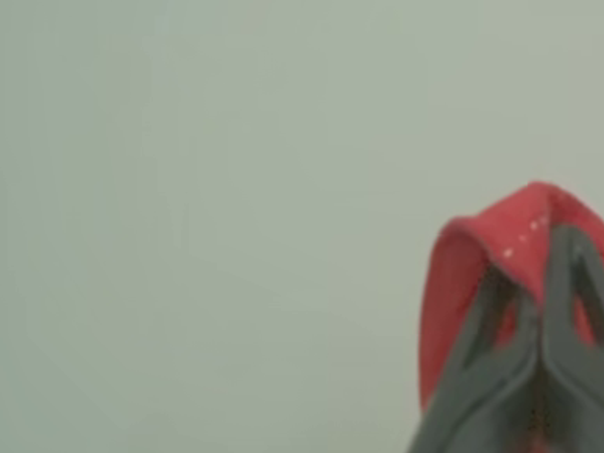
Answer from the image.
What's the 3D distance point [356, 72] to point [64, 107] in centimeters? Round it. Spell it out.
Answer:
ten centimetres
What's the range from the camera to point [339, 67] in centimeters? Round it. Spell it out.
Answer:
thirty-one centimetres
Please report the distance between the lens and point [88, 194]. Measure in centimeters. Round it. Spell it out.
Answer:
thirty centimetres
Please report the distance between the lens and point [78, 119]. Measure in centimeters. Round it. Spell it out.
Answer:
thirty centimetres
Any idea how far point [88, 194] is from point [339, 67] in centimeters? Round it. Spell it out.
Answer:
ten centimetres
